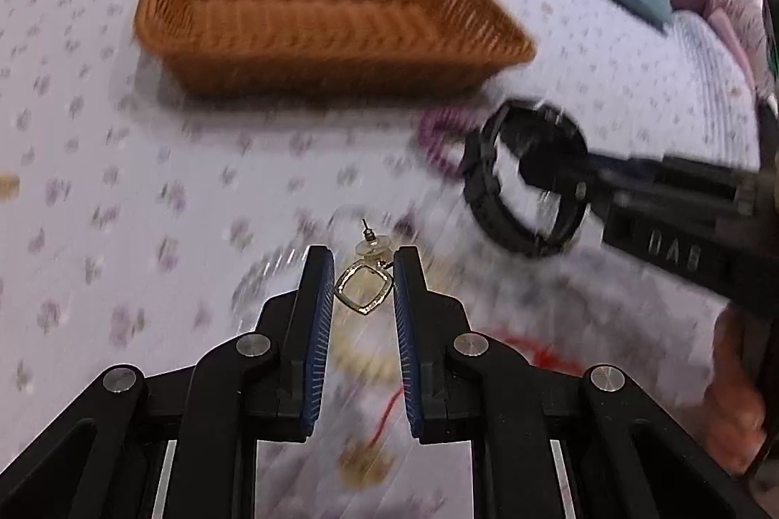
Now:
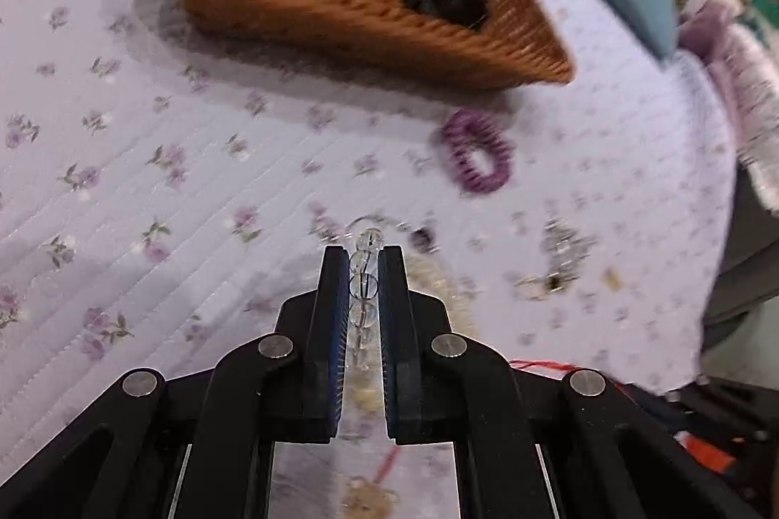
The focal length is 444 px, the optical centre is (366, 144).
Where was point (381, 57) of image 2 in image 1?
[349, 84]
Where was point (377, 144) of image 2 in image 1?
[356, 156]
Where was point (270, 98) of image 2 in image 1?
[256, 136]
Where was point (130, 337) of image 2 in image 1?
[148, 327]
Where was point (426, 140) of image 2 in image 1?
[404, 145]
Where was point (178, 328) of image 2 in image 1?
[186, 318]
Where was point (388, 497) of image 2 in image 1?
[386, 455]
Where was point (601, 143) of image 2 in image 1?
[596, 115]
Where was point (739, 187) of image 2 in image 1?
[762, 123]
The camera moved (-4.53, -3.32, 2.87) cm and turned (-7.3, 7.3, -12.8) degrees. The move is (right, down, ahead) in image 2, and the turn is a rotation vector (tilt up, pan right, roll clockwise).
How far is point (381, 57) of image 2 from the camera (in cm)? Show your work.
Match in image 1: (349, 84)
Lens distortion: small
With the camera's turn undone = (349, 84) rotated by (7.3, -7.3, 12.8) degrees = (312, 16)
Shift in x = 312 - 381 = -69 px
Pixels from centre = 312 - 366 = -54 px
Depth = (focal length * move right - pixels from centre * move ahead) / shift = (444 * (-4.53) - (-54) * 2.87) / (-69) = (-2011.32 - (-154.98)) / (-69) = -1856.34 / (-69) = 26.9 cm
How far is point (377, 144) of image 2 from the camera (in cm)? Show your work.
Match in image 1: (356, 156)
Lens distortion: small
With the camera's turn undone = (356, 156) rotated by (7.3, -7.3, 12.8) degrees = (303, 91)
Shift in x = 303 - 377 = -74 px
Pixels from centre = 303 - 366 = -63 px
Depth = (focal length * move right - pixels from centre * move ahead) / shift = (444 * (-4.53) - (-63) * 2.87) / (-74) = (-2011.32 - (-180.81)) / (-74) = -1830.51 / (-74) = 24.7 cm
